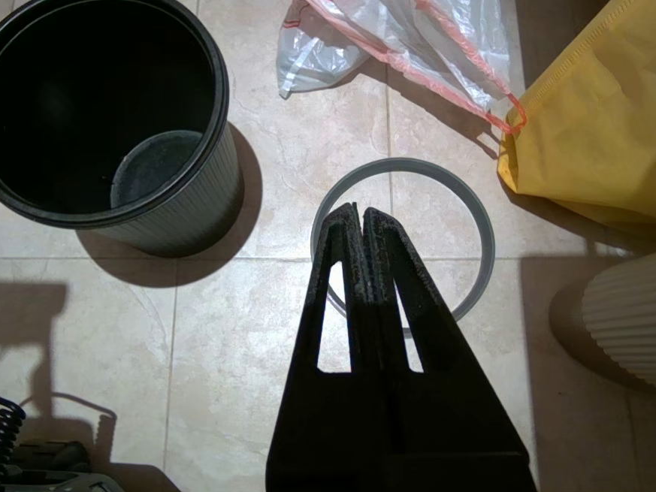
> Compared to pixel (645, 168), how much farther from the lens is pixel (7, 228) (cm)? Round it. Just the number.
18
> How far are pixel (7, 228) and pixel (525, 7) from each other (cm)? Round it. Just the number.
87
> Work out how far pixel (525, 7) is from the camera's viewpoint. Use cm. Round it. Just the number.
76
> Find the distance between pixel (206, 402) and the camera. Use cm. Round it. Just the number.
64
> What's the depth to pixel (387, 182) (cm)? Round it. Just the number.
71
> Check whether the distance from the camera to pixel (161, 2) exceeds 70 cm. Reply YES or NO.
NO
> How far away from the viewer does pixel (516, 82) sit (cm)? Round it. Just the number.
74
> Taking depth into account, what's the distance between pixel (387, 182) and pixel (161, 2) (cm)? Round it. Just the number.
38
